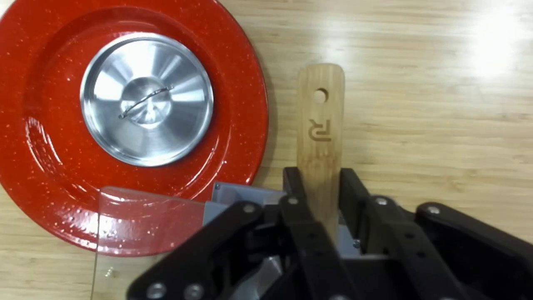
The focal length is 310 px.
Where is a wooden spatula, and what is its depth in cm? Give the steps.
Pixel: (321, 80)
Endpoints: (297, 151), (341, 153)
Size in the image = √((341 − 297)² + (153 − 151)²) = 44 px
Physical size ≈ 2.3 cm
Depth = focal length × physical size ÷ size in the image = 310 × 2.3 ÷ 44 = 16.2 cm
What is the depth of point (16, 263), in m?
0.304
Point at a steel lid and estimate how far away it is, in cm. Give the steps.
Pixel: (145, 81)
Endpoints: (146, 33), (146, 166)
Size in the image = 166 − 33 = 133 px
Physical size ≈ 12.2 cm
Depth = focal length × physical size ÷ size in the image = 310 × 12.2 ÷ 133 = 28.4 cm
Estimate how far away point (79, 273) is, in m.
0.305
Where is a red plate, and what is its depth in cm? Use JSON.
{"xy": [58, 167], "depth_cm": 29.0}
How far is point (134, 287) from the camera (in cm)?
8.1
